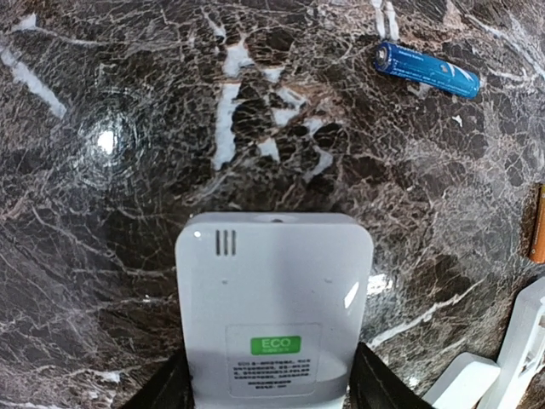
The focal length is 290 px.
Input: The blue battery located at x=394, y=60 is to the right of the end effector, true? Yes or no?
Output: yes
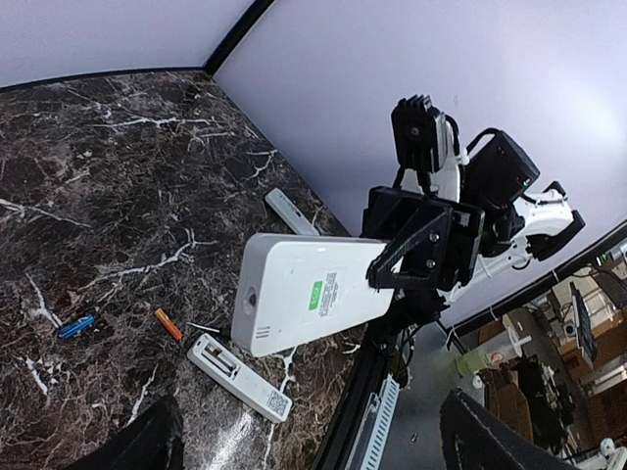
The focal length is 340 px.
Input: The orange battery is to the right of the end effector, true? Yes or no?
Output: no
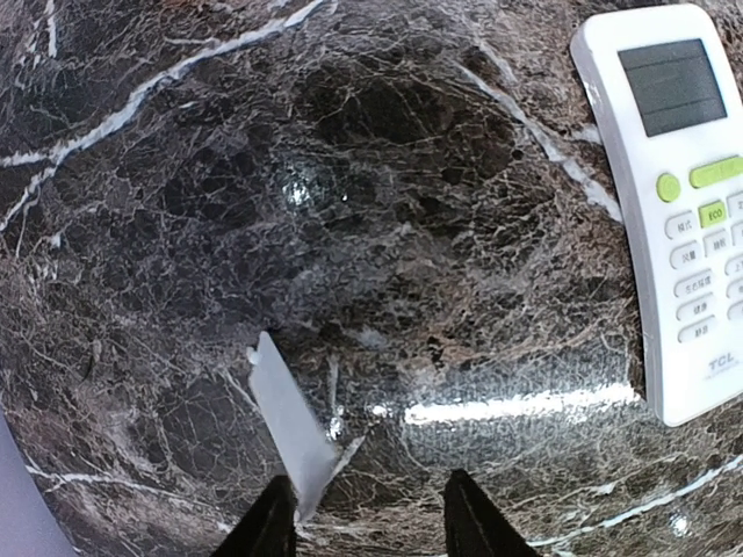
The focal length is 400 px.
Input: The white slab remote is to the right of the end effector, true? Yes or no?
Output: yes
